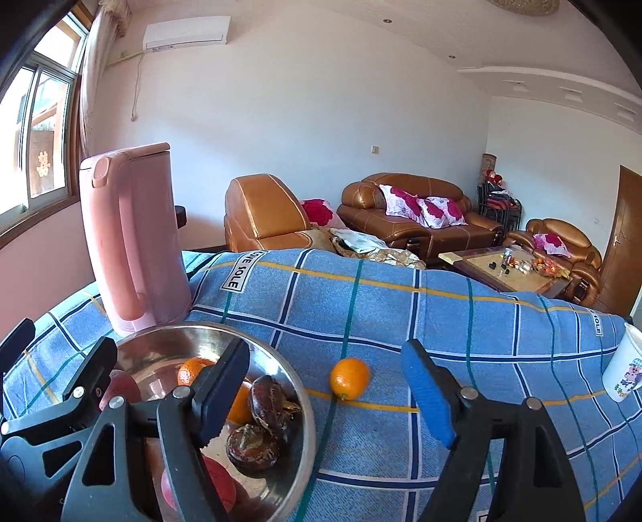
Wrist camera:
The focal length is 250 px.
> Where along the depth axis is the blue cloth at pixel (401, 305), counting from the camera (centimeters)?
29.2 cm
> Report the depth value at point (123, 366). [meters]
0.185 m
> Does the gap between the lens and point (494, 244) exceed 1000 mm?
yes
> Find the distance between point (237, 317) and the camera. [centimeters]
29.3 cm
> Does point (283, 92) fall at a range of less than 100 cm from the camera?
no
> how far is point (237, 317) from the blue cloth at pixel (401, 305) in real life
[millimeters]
204 mm
